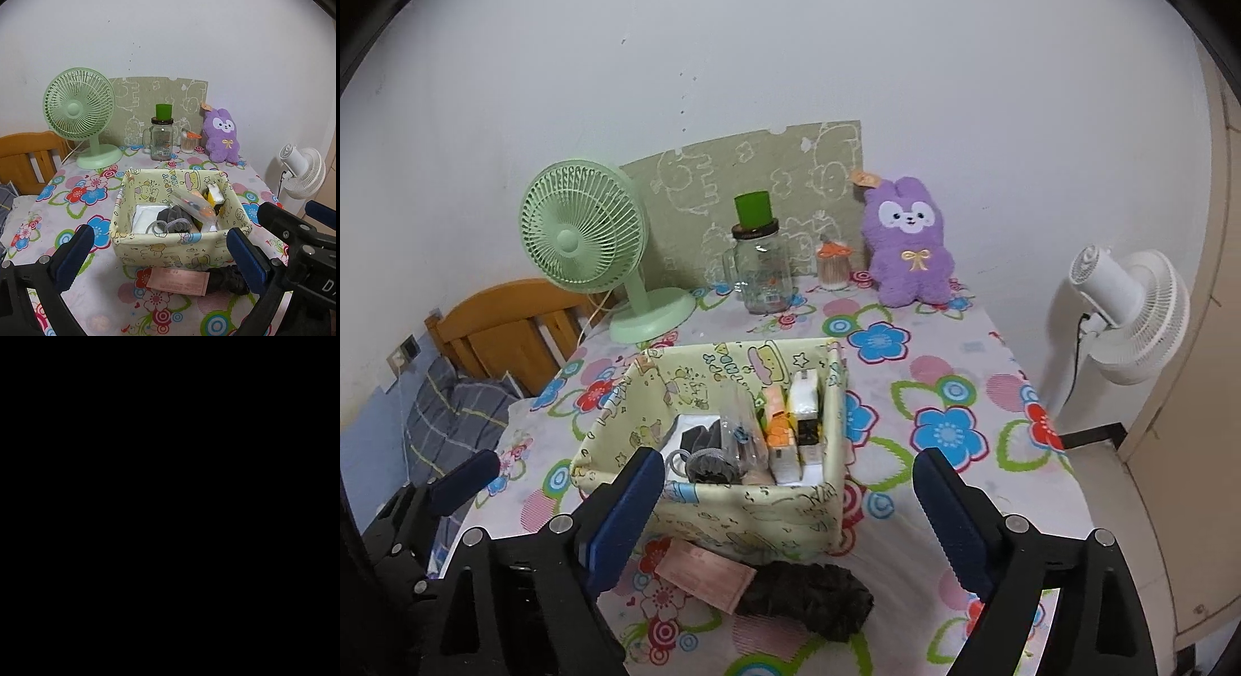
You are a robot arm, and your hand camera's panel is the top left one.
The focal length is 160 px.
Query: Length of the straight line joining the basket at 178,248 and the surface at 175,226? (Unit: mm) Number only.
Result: 45
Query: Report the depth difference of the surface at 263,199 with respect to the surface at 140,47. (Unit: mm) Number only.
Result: -69
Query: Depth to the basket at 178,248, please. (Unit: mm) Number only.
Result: 192
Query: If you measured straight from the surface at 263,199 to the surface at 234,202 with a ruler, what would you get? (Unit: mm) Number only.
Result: 223
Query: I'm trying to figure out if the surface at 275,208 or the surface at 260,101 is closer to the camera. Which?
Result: surface at 275,208
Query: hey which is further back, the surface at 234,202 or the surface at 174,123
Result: surface at 174,123
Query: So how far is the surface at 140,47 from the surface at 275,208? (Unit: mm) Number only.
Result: 629
